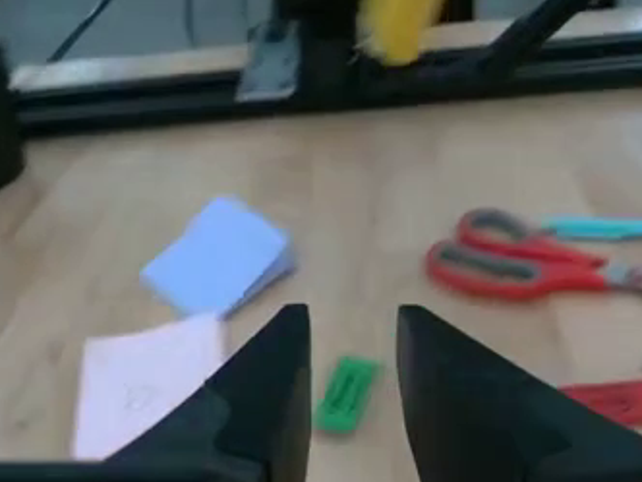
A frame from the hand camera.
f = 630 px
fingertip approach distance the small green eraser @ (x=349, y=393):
16.7 cm.
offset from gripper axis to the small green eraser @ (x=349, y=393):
Right by 1.4 cm; down by 12.8 cm.
